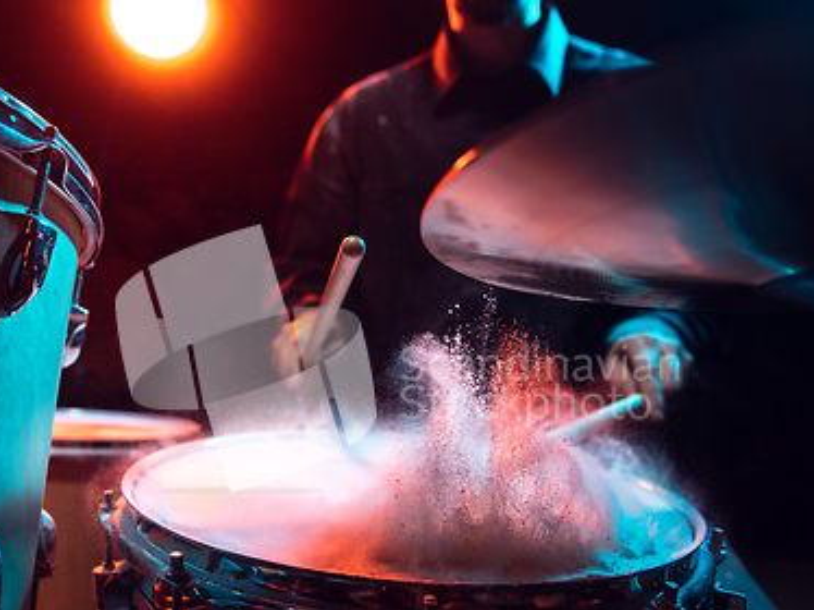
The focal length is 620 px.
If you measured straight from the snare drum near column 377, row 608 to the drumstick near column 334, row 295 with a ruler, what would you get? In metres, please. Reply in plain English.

About 0.276 m.

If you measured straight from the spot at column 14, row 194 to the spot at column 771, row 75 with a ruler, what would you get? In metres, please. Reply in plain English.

About 0.407 m.

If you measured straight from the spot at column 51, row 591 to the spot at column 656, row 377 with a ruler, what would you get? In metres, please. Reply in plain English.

About 0.743 m.

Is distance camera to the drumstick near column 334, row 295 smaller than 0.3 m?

no

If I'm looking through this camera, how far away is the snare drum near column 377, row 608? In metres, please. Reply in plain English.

Somewhere near 0.354 m.

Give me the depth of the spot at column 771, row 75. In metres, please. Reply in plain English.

The camera is 0.301 m from the spot at column 771, row 75.

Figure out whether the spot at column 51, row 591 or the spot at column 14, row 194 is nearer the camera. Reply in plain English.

Closer: the spot at column 14, row 194

